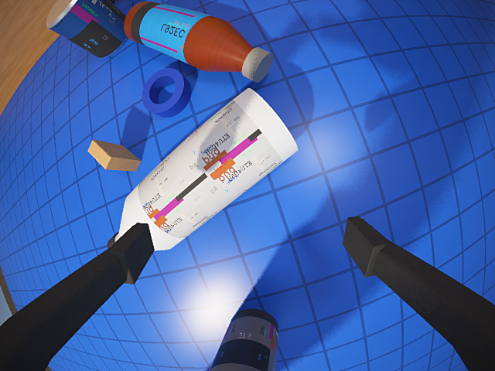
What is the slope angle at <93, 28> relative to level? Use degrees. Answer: roughly 90 degrees
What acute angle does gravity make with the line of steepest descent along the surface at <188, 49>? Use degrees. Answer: roughly 39 degrees
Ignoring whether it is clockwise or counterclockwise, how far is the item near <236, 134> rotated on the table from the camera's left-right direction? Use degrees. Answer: roughly 38 degrees
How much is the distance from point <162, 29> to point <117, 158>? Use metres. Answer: roughly 0.132 m
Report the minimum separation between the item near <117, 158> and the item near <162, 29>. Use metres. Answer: roughly 0.112 m
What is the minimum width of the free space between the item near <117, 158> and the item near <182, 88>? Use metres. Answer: roughly 0.052 m
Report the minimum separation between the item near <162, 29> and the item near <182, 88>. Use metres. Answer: roughly 0.011 m
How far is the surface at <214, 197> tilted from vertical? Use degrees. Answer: roughly 42 degrees
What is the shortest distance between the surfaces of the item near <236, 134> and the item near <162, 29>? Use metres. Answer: roughly 0.013 m
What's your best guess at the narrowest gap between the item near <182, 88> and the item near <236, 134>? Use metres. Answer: roughly 0.047 m
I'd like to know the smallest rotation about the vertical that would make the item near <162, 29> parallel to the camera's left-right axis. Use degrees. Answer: roughly 34 degrees
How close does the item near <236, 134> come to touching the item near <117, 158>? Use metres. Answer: roughly 0.032 m
